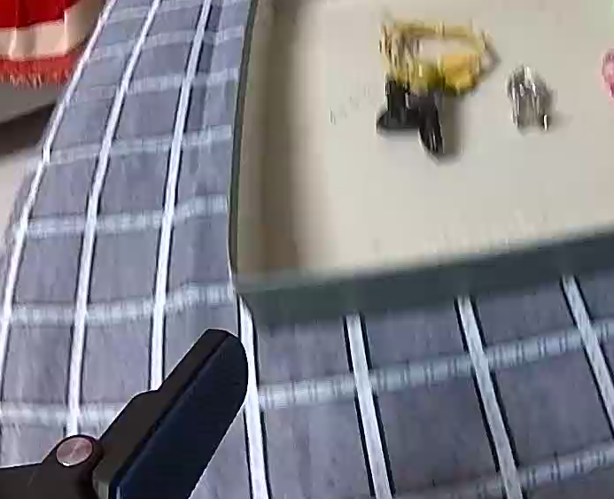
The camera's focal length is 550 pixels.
Input: What is the distance between the camera and the cream-lined tray at x=468, y=268 (centimeters)?
Output: 16.6 cm
Input: please estimate depth for the spot at x=403, y=370
Report lengths in centimeters.
Output: 17.9 cm
Input: Find the depth of the silver pendant at x=530, y=100. Report lengths in centimeters.
Output: 22.2 cm
Input: Which sits in front relative to the camera, the spot at x=532, y=185 or the spot at x=139, y=187?
Output: The spot at x=532, y=185
Input: Which of the spot at x=100, y=292 or the spot at x=279, y=370 is the shorter distance from the camera?
Output: The spot at x=279, y=370
Input: How far is the black clip at x=415, y=118 from where the picture was taken (centimeters)?
Output: 22.2 cm
Input: Tell me the distance from the camera to the spot at x=275, y=195. Report lengths in centimeters.
Output: 22.5 cm
Input: Estimate the camera's range to the spot at x=169, y=3. Report lengths in centimeters.
Output: 33.7 cm
